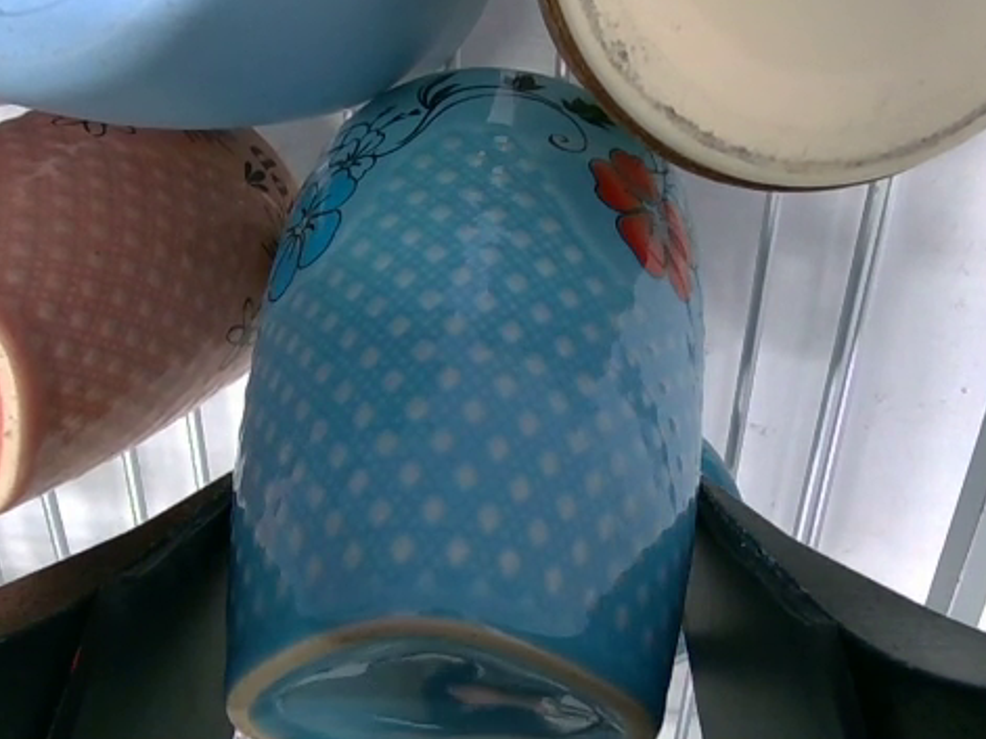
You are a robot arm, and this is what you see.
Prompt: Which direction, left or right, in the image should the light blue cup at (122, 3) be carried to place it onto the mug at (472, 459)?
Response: right

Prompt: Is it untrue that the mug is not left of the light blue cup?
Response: no

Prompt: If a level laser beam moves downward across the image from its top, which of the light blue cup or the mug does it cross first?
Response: the light blue cup

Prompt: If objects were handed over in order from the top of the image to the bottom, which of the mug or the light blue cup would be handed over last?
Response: the mug

